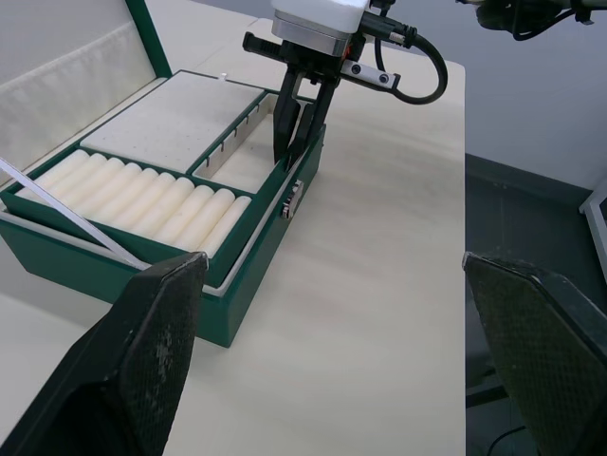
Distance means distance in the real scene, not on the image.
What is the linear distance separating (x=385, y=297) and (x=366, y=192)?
5.05 inches

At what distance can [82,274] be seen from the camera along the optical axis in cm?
24.9

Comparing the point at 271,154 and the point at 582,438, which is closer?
the point at 582,438

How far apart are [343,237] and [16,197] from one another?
0.244 meters

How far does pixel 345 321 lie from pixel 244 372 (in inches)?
3.27

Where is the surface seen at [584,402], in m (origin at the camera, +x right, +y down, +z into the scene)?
(0.046, 0.029, 0.060)

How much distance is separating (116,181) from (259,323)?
0.486 ft

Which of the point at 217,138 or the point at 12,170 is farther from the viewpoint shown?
the point at 217,138

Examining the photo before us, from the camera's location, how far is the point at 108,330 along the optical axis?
0.061 metres

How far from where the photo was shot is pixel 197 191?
0.278 m

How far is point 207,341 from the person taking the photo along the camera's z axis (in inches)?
10.15

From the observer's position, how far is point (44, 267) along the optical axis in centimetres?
26.1

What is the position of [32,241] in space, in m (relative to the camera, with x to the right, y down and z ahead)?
(-0.176, 0.010, 0.239)

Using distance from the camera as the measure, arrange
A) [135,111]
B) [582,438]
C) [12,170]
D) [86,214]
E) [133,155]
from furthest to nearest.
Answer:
[135,111] → [133,155] → [86,214] → [12,170] → [582,438]

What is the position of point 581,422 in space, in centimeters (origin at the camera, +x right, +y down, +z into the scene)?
(4.5, 3.2, 6.0)

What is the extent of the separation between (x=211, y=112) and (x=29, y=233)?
0.179m

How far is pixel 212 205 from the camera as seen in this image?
27.1 centimetres

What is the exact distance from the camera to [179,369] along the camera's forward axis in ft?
0.256

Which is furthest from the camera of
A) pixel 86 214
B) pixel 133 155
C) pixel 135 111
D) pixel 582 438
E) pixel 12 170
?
pixel 135 111

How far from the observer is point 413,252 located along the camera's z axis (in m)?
0.339

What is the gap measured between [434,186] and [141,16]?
1.126 ft

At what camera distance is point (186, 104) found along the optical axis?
0.350m

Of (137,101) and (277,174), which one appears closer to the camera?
(277,174)
